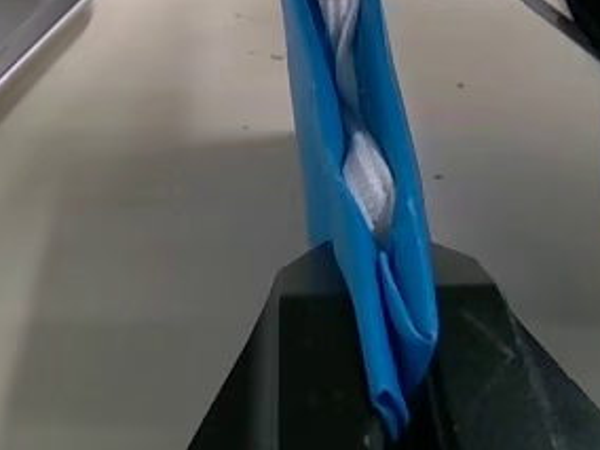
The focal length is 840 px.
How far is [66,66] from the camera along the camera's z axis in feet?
0.950

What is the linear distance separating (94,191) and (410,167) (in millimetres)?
160

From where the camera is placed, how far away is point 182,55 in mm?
292

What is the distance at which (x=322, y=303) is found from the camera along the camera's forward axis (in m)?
0.074

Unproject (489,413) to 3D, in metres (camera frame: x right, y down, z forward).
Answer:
(0.014, 0.014, 0.064)

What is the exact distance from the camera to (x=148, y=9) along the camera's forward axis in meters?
0.325

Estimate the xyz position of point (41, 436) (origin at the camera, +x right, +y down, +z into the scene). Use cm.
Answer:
(-5.0, 4.1, 16.2)

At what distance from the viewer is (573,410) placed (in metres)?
0.065

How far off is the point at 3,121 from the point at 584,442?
233 millimetres

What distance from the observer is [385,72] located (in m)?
0.097

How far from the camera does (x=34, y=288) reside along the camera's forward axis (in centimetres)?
19.6

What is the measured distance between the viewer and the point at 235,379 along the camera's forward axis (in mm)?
69

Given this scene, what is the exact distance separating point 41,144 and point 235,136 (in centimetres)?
5.9

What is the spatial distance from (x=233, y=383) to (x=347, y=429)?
11mm

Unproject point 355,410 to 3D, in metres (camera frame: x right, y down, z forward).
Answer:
(0.004, 0.014, 0.064)

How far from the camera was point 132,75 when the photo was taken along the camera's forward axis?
28.2 cm
